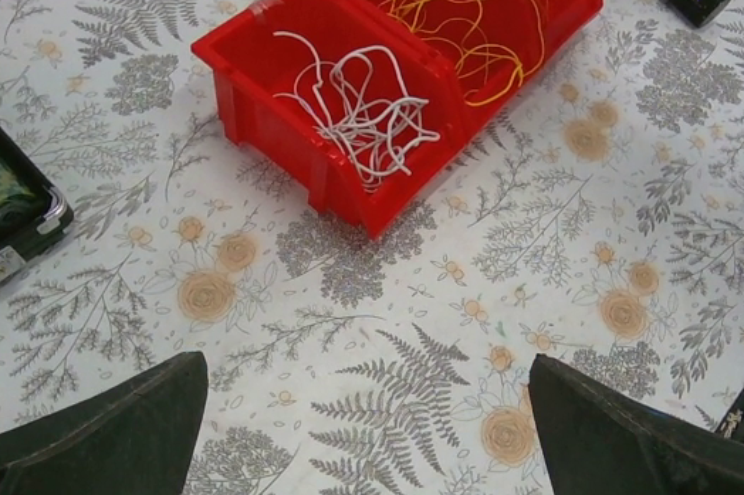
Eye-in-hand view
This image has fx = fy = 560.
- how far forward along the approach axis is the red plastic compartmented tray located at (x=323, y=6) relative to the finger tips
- 37.0 cm
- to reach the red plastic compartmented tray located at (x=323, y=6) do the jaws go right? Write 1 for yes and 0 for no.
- 0
